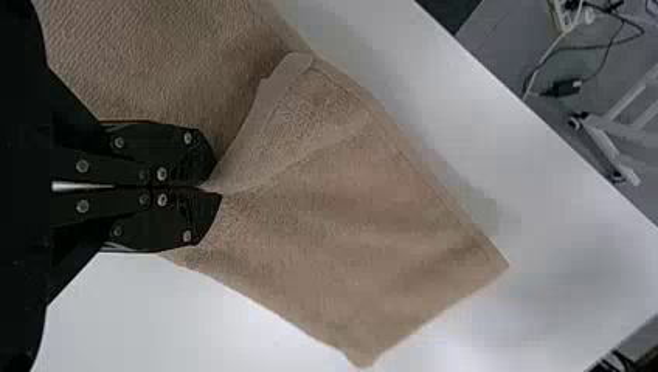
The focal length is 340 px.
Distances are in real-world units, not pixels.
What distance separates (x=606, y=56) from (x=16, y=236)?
1599 mm

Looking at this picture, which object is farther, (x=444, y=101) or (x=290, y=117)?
(x=444, y=101)

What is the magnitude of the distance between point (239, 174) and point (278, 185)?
0.04 metres

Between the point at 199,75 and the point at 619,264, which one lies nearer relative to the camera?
the point at 199,75

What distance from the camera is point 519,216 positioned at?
0.32 metres

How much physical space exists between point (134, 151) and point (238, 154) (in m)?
0.07

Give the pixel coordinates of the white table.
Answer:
(466, 332)

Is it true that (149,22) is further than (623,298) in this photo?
No

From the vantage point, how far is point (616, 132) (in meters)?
1.10

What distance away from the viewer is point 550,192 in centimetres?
31.8

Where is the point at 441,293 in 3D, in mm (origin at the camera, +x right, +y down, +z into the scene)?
(106, 108, 332)

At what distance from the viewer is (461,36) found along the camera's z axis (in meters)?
1.05

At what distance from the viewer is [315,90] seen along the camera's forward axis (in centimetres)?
21.0

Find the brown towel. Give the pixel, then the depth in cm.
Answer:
(365, 225), 28.3 cm

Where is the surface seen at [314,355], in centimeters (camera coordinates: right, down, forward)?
(-2.1, 18.1, 35.3)

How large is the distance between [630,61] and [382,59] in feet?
4.92

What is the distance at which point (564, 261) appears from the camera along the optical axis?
0.37 meters

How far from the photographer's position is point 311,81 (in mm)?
208

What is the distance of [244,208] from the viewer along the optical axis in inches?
9.08
